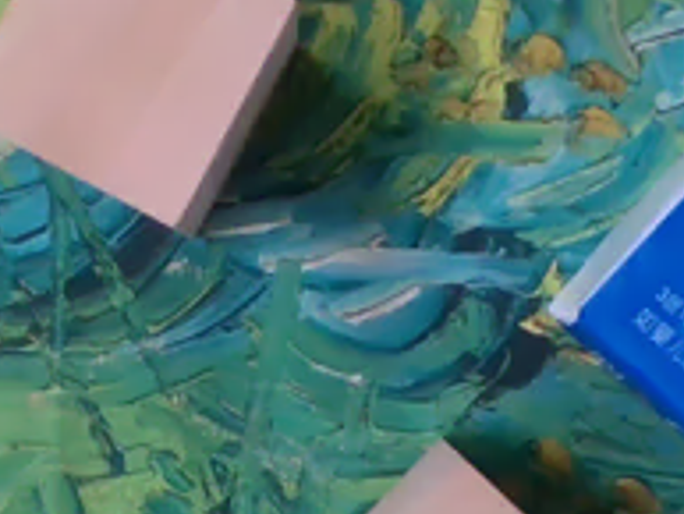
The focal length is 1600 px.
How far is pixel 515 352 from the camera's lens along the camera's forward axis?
427 mm

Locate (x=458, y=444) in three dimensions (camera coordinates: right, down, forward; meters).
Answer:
(0.031, 0.050, 0.425)

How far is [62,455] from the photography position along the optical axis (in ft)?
1.388

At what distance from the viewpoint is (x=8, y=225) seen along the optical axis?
425 millimetres

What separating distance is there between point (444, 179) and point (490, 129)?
18mm

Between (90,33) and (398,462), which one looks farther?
(398,462)

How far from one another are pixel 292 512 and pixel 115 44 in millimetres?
135

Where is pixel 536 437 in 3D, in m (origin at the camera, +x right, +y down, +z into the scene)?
(0.052, 0.048, 0.425)

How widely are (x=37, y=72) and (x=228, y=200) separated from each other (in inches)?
2.94

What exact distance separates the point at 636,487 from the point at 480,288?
0.067 metres

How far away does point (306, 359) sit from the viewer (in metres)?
0.425

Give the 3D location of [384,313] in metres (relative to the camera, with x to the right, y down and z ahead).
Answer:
(0.011, 0.015, 0.426)

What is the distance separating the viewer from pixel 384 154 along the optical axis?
16.84 inches

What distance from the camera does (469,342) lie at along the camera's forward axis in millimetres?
426

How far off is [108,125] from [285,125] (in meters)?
0.070

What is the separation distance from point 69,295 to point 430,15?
12.2 cm

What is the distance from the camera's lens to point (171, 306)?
1.395 ft

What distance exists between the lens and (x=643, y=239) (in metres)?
0.386

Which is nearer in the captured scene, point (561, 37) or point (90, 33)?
point (90, 33)

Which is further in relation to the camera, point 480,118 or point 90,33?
point 480,118

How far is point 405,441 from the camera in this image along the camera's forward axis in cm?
42.5
